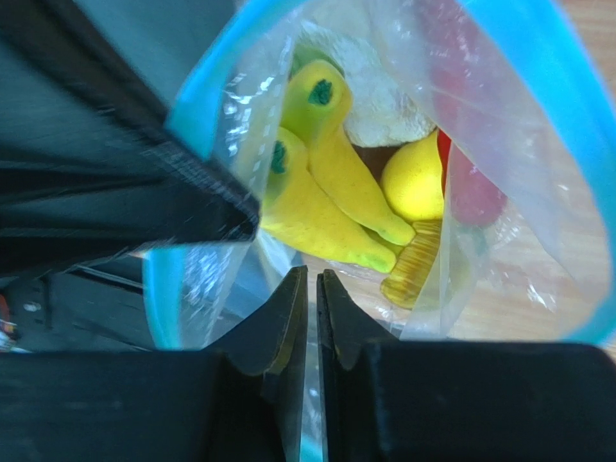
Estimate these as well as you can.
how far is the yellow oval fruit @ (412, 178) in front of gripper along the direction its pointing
about 9.0 centimetres
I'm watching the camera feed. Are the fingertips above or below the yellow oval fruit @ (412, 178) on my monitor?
below
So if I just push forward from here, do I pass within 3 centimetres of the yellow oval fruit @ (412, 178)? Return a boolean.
false
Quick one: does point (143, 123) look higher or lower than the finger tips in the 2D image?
higher
